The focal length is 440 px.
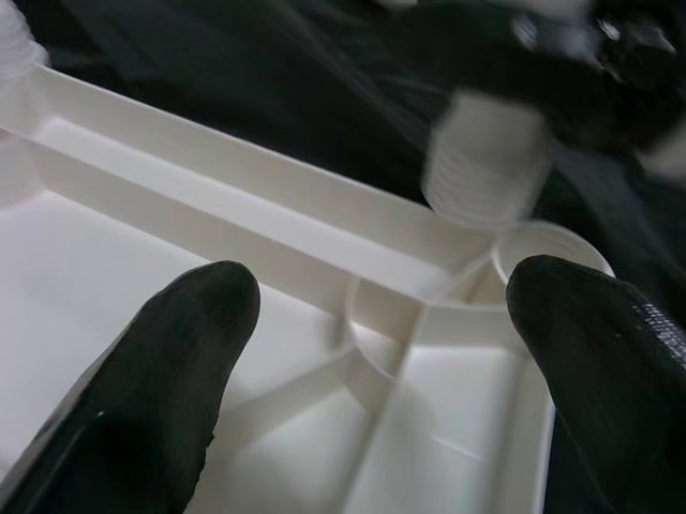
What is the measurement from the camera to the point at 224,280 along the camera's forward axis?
88 mm

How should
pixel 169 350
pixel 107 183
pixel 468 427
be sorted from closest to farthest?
pixel 169 350
pixel 468 427
pixel 107 183

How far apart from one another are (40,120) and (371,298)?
0.242 metres

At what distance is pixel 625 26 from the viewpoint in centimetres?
11.2

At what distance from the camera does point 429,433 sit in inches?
6.26

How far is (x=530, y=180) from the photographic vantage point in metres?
0.169

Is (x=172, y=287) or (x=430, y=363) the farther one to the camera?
(x=430, y=363)

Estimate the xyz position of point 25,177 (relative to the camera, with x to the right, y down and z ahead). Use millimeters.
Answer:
(-172, -43, 229)

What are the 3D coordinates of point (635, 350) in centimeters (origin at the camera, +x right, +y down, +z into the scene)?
(4.2, 1.4, 6.3)

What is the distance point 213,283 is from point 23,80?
0.254 metres

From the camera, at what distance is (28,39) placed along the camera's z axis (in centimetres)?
25.2

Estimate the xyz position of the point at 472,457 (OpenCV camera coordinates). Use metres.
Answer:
(0.045, 0.072, 0.155)

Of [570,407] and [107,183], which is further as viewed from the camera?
[107,183]

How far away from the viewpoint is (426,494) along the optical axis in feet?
0.473

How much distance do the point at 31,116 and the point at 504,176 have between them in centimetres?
27.6

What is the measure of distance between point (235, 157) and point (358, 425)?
152 millimetres

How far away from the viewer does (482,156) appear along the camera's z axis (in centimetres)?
16.3

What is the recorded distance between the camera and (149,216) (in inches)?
8.69

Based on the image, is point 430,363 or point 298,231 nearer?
point 430,363

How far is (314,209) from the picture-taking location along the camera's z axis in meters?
0.236

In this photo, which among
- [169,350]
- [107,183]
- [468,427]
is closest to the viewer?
[169,350]

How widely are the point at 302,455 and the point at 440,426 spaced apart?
52 millimetres

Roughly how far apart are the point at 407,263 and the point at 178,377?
0.563 feet
